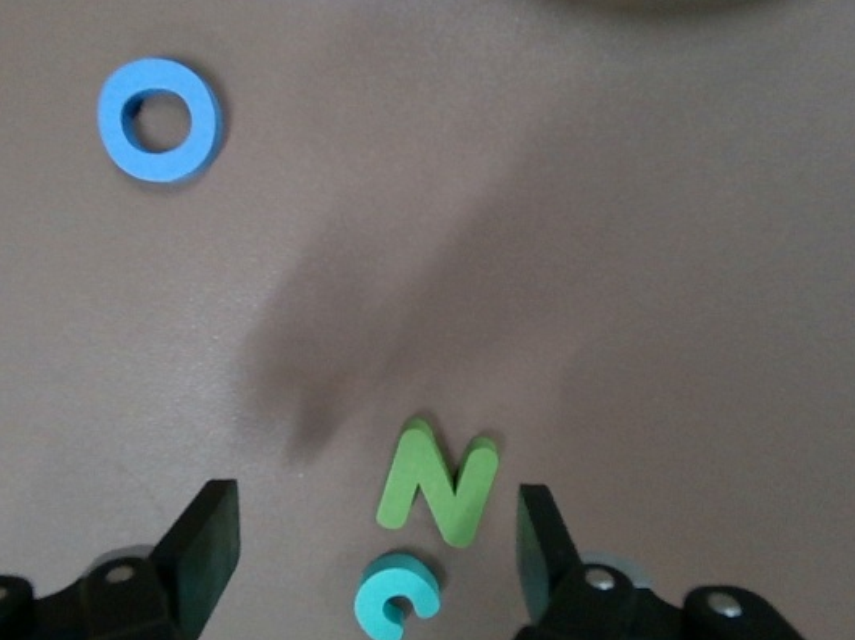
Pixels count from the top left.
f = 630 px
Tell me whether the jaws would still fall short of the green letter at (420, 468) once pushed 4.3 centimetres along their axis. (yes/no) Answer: No
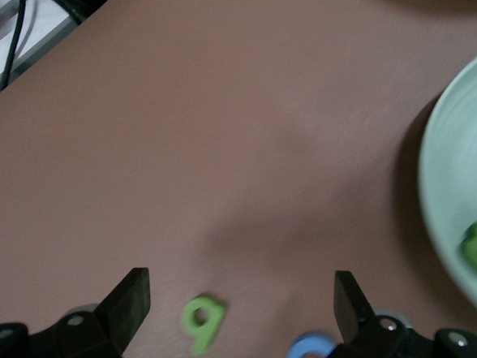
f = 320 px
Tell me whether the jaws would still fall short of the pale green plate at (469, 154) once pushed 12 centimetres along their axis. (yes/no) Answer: No
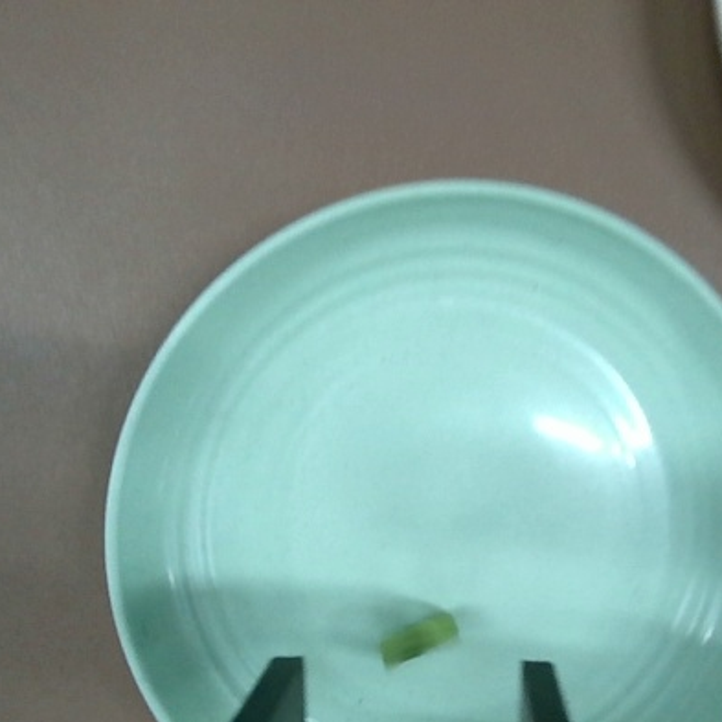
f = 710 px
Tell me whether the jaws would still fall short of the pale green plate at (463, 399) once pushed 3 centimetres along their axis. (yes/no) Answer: Yes
